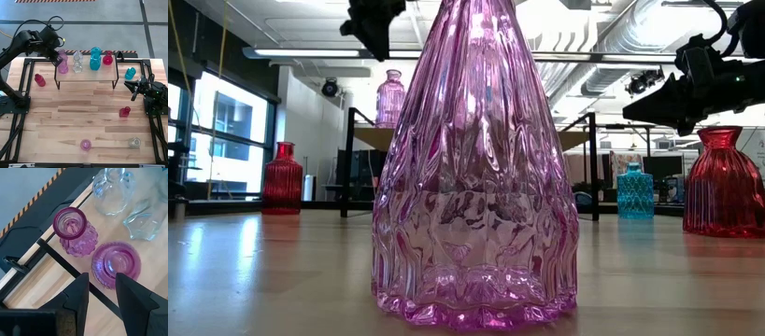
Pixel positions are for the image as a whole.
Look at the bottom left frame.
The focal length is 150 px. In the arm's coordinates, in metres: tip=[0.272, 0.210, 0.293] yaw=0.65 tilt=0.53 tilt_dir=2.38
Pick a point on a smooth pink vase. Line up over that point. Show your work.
Smooth pink vase: pixel (116, 263)
Spot straight below the gripper: (104, 279)
Gap right in the picture ≈ 0.012 m
Gap up in the picture ≈ 0.016 m
Picture right, in the arm's axes = (cos(yaw), sin(yaw)) = (cos(0.65), sin(0.65)) = (0.796, 0.605)
Picture up, in the arm's axes = (-sin(yaw), cos(yaw)) = (-0.605, 0.796)
Move = gap right × picture right + gap up × picture up = 0.012 × (0.796, 0.605) + 0.016 × (-0.605, 0.796) = (0.000, 0.020) m
Goal = tip + move = (0.272, 0.210) + (0.000, 0.020) = (0.272, 0.230) m
Length of the move = √(0.000² + 0.020²) = 0.02000 m
Lined up before moving (within 0.02 m)? 0.02000 ≥ 0.02, so no
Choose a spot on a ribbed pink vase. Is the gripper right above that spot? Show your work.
Ribbed pink vase: pixel (70, 231)
Spot straight below the gripper: (104, 279)
Gap right in the picture ≈ -0.036 m
Gap up in the picture ≈ 0.051 m
Picture right, in the arm's axes = (cos(yaw), sin(yaw)) = (cos(0.65), sin(0.65)) = (0.796, 0.605)
Picture up, in the arm's axes = (-sin(yaw), cos(yaw)) = (-0.605, 0.796)
Move = gap right × picture right + gap up × picture up = -0.036 × (0.796, 0.605) + 0.051 × (-0.605, 0.796) = (-0.060, 0.019) m
Goal = tip + move = (0.272, 0.210) + (-0.060, 0.019) = (0.212, 0.229) m
Length of the move = √((-0.060)² + 0.019²) = 0.063 m
Lined up (within 0.02 m)? 0.063 ≥ 0.02, so no
